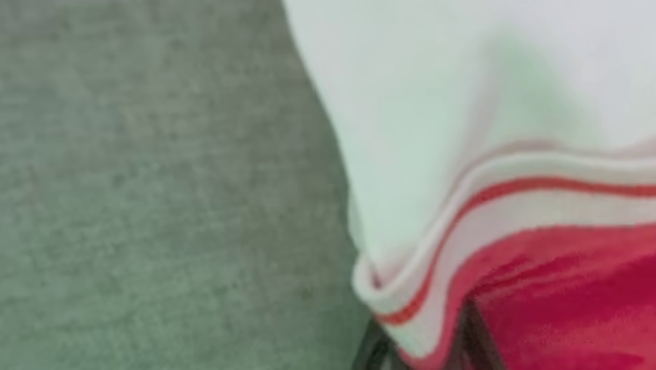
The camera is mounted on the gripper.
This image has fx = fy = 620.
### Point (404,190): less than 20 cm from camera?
Yes.

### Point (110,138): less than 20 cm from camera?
Yes.

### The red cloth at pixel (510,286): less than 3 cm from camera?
No.

